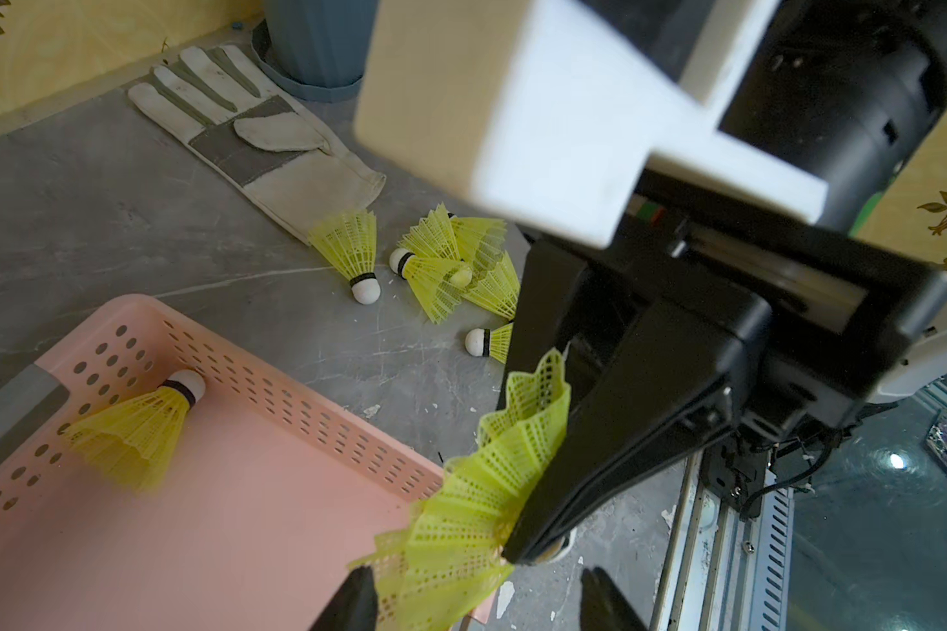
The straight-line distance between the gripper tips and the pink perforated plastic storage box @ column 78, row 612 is 31.2 centimeters.
